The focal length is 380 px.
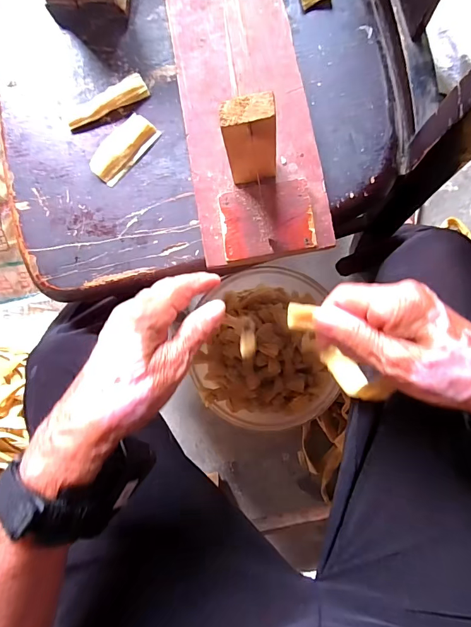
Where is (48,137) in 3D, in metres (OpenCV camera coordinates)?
(-0.198, -0.186, 0.404)

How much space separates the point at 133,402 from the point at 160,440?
16.5 cm

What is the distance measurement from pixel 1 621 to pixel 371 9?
0.567 m

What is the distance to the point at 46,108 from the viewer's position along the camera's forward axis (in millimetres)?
407

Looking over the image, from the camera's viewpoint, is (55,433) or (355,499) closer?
(55,433)

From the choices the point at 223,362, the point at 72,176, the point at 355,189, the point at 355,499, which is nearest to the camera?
the point at 355,499

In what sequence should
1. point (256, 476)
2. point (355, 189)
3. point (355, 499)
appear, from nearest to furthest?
point (355, 499)
point (355, 189)
point (256, 476)

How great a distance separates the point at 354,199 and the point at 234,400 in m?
0.359

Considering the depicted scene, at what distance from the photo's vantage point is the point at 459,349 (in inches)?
8.32

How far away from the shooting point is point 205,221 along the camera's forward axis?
357mm

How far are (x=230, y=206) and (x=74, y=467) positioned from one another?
9.43 inches

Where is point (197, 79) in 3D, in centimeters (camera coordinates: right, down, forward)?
(-3.7, -22.9, 37.3)

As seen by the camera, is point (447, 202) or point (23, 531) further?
point (447, 202)

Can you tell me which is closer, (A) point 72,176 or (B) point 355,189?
(B) point 355,189

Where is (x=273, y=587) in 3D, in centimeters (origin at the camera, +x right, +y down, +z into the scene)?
(3.1, 22.2, 30.9)

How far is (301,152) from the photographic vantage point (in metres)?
0.352

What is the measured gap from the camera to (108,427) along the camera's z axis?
0.732 ft

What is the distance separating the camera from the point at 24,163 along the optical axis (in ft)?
1.319

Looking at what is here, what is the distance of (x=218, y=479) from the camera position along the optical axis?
2.382ft

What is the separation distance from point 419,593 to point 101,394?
0.849 feet

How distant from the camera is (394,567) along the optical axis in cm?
28.6

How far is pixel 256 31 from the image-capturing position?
0.371 m

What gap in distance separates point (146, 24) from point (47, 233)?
9.78 inches
